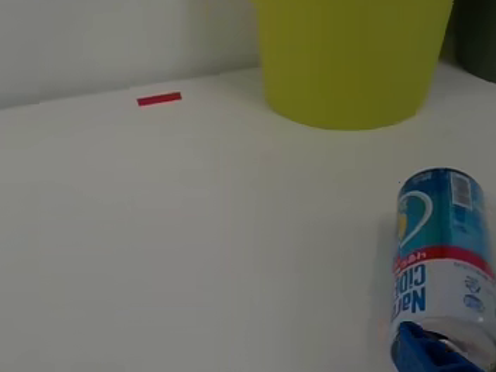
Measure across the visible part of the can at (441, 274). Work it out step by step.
Real size ≈ 5.0 cm
Endpoints: (394, 280), (492, 268)
Size in the image = √((492 − 394)² + (280 − 268)²) = 99 px
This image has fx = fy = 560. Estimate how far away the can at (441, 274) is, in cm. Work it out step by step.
Depth = focal length × real size / size in the image = 560 × 5.0 / 99 = 28.3 cm
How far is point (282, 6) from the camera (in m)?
0.45
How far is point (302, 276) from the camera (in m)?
0.35
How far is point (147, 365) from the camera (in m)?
0.31
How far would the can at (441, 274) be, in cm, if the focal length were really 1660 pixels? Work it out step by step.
Depth = focal length × real size / size in the image = 1660 × 5.0 / 99 = 83.8 cm
